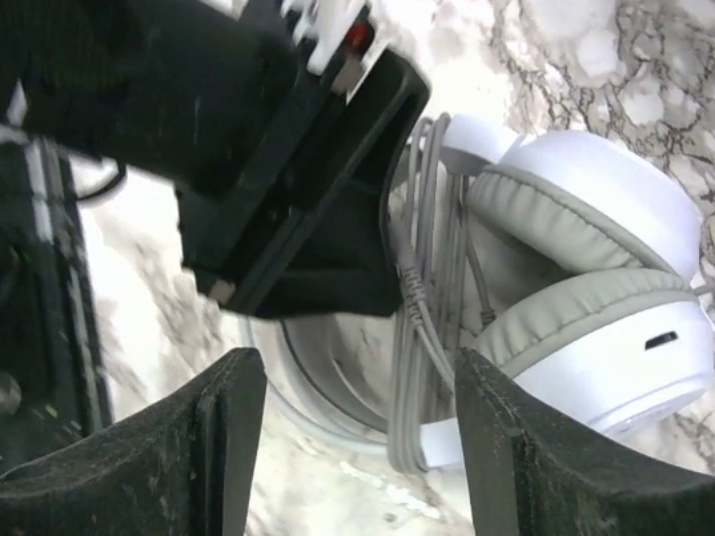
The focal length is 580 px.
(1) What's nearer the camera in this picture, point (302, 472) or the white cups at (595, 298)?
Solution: The white cups at (595, 298).
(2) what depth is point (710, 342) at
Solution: 218 mm.
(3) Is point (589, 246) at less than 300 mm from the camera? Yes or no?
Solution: Yes.
